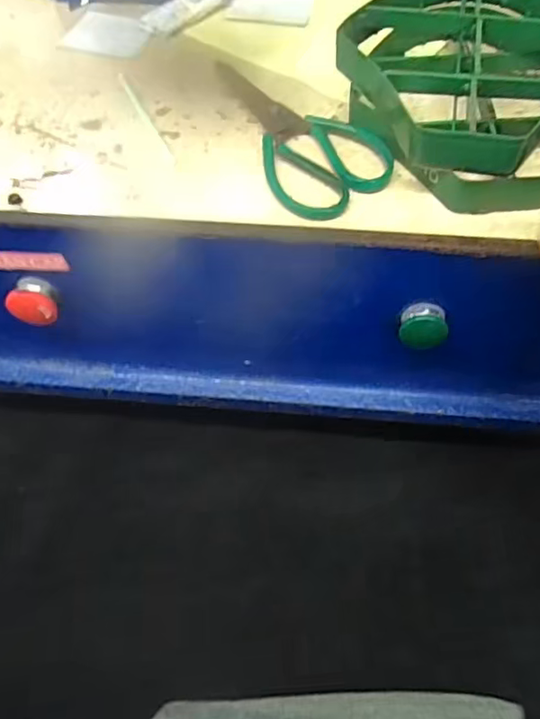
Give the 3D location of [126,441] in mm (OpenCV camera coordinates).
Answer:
(-167, 96, 665)

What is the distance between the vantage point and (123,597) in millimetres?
579

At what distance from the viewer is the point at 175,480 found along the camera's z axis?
2.085 feet

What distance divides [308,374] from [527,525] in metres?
0.285

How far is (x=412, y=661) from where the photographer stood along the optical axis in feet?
1.711

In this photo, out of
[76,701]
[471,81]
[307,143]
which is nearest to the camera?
[471,81]

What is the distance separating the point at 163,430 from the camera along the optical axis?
0.670m

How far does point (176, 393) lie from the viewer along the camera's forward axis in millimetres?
568

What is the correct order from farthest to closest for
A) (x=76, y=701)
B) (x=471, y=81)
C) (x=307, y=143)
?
(x=76, y=701)
(x=307, y=143)
(x=471, y=81)

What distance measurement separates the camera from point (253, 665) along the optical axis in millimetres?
540

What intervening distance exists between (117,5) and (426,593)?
27.21 inches

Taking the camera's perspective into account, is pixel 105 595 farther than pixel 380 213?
Yes

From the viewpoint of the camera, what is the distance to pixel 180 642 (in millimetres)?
554

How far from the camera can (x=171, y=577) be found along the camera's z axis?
23.02 inches

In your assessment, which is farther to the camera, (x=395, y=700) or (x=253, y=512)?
(x=253, y=512)

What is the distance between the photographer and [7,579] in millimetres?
585

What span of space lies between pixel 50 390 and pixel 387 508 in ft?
1.213

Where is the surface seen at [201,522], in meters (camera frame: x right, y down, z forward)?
(-0.074, 0.177, 0.611)

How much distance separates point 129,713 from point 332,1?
2.423 ft

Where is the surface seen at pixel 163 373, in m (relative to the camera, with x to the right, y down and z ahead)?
(-0.107, 0.015, 0.576)

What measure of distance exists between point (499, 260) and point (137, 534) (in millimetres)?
455

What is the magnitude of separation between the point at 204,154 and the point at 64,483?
391mm

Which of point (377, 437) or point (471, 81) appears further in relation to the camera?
point (377, 437)
